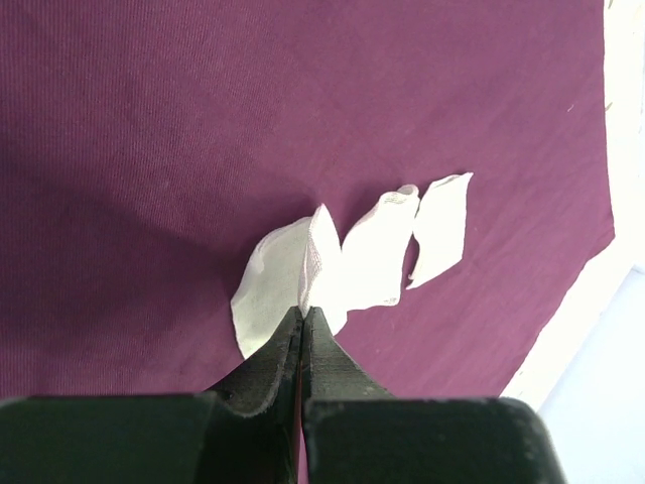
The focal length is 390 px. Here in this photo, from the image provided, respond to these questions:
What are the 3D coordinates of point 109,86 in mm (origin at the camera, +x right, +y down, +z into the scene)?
(-58, -42, 103)

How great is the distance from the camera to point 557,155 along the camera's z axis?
1.018ft

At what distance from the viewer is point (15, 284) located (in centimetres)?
10.8

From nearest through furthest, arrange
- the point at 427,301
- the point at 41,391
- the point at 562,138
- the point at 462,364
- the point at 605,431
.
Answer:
1. the point at 41,391
2. the point at 427,301
3. the point at 562,138
4. the point at 462,364
5. the point at 605,431

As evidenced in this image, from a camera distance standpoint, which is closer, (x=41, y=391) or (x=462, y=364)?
(x=41, y=391)

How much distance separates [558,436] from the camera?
850 millimetres

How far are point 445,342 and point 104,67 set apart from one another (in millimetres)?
301

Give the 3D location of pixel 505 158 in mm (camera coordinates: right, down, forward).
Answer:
(116, -57, 257)

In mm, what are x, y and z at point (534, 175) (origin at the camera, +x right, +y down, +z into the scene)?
(157, -53, 299)

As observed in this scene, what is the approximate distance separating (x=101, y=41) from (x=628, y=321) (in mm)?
1053

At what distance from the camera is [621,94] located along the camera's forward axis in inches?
13.78

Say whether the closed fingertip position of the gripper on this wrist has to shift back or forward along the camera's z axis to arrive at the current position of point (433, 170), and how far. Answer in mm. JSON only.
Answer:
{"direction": "forward", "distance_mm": 63}

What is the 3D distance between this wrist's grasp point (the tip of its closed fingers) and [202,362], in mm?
54

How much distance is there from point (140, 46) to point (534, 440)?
0.393 feet

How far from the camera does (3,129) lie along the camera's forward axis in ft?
0.305

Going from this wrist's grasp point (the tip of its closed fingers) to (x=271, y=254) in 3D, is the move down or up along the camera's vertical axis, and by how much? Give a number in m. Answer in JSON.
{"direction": "up", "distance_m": 0.021}

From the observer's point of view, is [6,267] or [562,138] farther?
[562,138]

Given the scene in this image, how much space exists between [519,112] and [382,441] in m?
0.260

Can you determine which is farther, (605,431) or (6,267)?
(605,431)

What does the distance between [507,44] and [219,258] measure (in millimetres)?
185

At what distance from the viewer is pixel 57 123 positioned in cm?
9.9

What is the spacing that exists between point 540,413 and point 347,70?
3.214 feet

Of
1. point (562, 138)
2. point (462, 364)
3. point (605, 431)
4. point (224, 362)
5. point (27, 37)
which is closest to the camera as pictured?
point (27, 37)

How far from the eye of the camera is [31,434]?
3.2cm

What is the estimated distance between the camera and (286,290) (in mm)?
172

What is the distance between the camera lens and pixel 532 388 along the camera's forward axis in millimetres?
695

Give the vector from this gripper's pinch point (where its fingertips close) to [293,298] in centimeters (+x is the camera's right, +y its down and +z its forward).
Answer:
(-0.8, 0.0, 2.9)
